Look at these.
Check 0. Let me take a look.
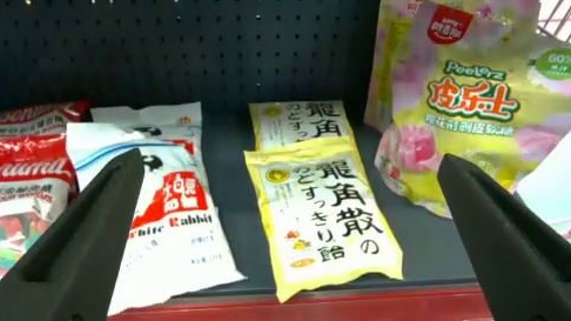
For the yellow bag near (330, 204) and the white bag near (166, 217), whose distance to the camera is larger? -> The yellow bag is further.
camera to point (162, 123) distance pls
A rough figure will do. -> That's 454 mm.
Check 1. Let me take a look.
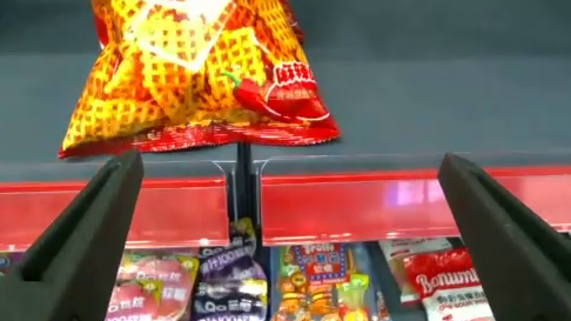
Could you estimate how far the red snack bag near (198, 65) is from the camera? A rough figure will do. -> The depth is 179 mm.
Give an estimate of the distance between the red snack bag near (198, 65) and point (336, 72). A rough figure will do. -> Looks like 121 mm.
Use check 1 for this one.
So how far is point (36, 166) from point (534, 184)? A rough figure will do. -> Just about 261 mm.
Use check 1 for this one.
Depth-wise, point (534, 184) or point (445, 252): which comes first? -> Point (534, 184).
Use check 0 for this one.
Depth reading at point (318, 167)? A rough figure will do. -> Close to 410 mm.
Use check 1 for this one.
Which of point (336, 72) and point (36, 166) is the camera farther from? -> It's point (336, 72).
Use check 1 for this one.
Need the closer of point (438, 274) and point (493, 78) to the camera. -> It's point (493, 78).
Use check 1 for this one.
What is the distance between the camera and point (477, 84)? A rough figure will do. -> Somewhere near 269 mm.
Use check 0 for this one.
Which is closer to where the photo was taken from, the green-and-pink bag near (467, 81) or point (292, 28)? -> The green-and-pink bag near (467, 81) sits closer.
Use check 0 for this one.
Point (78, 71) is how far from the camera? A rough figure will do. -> 457 mm.
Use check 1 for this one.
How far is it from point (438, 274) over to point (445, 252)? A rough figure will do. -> Roughly 39 mm.
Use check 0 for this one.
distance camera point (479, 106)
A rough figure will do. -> 343 mm or so.
